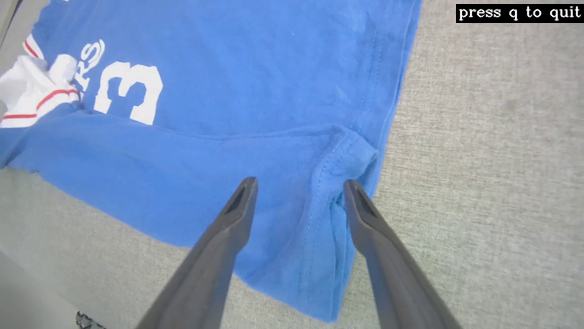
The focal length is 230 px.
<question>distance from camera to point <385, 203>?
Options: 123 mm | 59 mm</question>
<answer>123 mm</answer>
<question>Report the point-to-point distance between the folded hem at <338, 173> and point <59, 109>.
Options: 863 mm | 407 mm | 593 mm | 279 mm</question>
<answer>279 mm</answer>
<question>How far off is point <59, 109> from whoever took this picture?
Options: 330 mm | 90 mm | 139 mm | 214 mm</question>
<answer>214 mm</answer>
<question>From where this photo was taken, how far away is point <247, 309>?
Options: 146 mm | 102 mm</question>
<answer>146 mm</answer>
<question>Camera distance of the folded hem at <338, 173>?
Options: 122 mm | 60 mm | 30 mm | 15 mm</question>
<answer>122 mm</answer>
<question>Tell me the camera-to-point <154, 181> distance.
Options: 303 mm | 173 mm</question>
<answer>173 mm</answer>
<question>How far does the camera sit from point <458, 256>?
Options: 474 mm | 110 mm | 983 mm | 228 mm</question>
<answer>110 mm</answer>
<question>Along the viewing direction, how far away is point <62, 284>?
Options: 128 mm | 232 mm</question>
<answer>232 mm</answer>
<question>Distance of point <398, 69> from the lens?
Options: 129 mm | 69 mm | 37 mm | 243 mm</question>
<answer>129 mm</answer>
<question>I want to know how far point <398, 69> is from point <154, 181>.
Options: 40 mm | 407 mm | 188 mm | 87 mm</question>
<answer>188 mm</answer>
